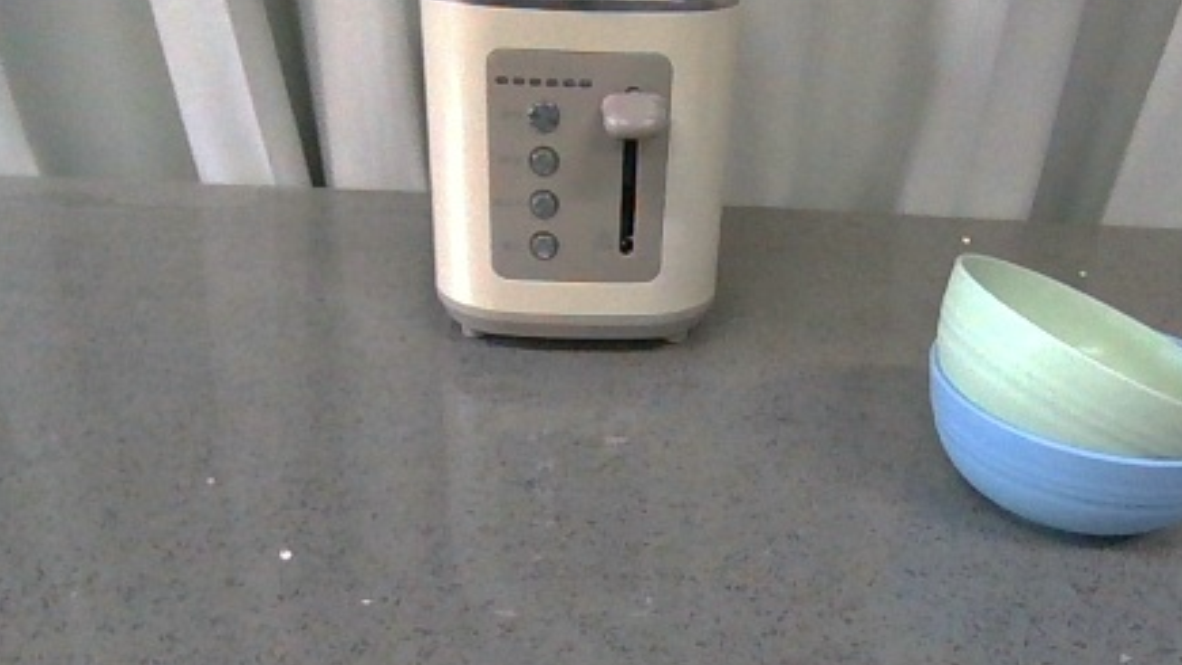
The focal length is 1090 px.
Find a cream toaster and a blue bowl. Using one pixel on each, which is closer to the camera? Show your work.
Cream toaster: pixel (580, 42), depth ≈ 48.6 cm
Blue bowl: pixel (1069, 489), depth ≈ 41.3 cm
Compare the depths: 41.3 < 48.6
Closer: blue bowl
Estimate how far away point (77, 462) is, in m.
0.467
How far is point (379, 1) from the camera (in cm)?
71.0
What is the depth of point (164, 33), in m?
0.733
